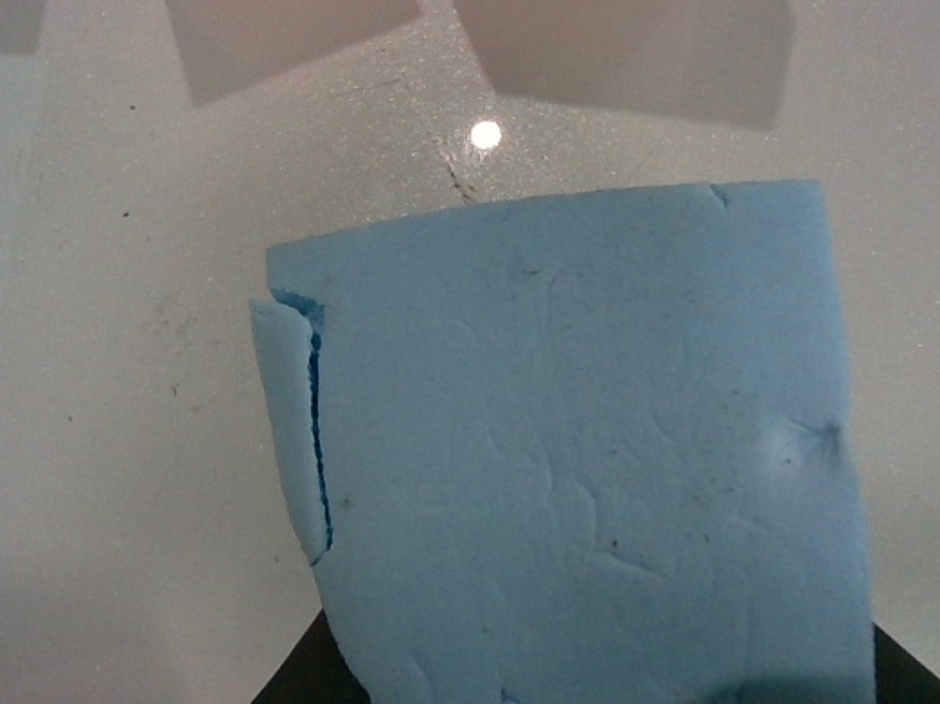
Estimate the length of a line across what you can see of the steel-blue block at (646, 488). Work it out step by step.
Physical span ≈ 5.3 cm
Edges: (293, 524), (855, 468)
Span in the image = √((855 - 293)² + (524 - 468)²) = 565 px
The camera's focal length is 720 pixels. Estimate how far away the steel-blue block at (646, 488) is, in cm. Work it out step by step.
Distance from the camera = focal length × physical span / span in the image = 720 × 5.3 / 565 = 6.8 cm
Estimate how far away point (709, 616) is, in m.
0.064
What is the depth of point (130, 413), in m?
0.172
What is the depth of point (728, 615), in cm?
6.4
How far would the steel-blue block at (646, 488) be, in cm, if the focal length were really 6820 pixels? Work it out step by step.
Distance from the camera = focal length × physical span / span in the image = 6820 × 5.3 / 565 = 64.0 cm
